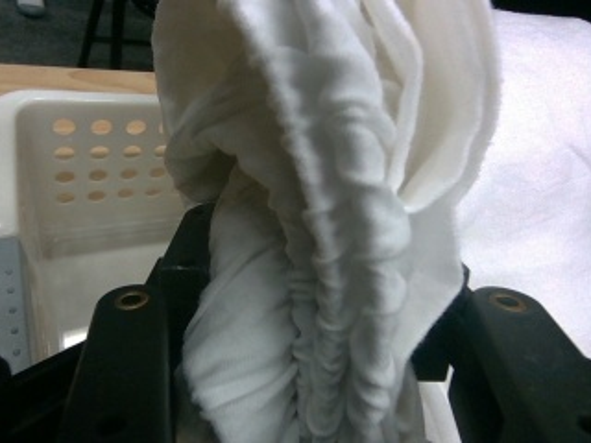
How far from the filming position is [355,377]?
0.07m

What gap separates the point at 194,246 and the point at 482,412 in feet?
0.19

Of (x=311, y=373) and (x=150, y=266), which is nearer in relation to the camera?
(x=311, y=373)

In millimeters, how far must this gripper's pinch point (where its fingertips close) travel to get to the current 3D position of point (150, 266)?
128

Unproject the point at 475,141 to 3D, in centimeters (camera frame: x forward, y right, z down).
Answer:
(6.9, 3.0, -1.3)

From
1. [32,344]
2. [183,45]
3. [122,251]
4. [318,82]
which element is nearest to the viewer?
[318,82]

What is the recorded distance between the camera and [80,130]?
6.40 inches

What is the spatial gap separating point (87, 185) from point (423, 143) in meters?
0.17

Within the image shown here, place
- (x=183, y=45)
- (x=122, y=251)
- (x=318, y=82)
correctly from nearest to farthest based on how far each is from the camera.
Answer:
(x=318, y=82), (x=183, y=45), (x=122, y=251)

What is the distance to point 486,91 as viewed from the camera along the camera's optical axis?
0.07 meters

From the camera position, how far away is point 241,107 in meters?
0.07

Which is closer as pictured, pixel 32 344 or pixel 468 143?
pixel 468 143

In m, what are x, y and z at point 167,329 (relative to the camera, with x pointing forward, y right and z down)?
(0.064, -0.021, 0.018)

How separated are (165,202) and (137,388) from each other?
0.18 metres

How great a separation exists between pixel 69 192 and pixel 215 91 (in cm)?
14.6

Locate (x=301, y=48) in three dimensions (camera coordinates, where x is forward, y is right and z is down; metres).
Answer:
(0.061, 0.001, -0.026)

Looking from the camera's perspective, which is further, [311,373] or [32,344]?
[32,344]

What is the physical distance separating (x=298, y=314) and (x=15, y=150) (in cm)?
12.0

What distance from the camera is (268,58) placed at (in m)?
0.06

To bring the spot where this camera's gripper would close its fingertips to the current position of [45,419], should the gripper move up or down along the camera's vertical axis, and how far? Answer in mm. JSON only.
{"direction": "down", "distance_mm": 23}

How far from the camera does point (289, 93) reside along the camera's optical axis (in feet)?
0.20

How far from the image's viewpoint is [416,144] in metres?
0.07

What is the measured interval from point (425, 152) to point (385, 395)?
0.04m

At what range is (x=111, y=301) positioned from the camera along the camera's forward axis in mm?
69

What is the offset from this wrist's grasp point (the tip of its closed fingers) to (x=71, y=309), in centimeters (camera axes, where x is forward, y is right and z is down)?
(7.0, -10.7, 3.5)

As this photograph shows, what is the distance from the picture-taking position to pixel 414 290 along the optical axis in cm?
6.8

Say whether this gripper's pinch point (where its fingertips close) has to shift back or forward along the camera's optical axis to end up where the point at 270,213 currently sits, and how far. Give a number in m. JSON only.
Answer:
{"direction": "back", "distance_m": 0.037}
